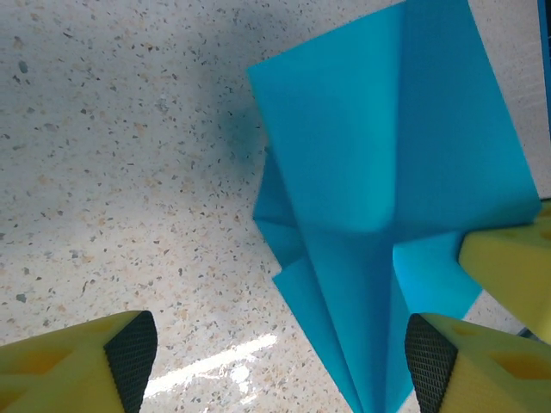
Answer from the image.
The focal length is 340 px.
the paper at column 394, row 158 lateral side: right
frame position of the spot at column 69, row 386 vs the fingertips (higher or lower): lower
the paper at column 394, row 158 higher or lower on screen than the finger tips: higher
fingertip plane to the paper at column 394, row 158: 2.8 in
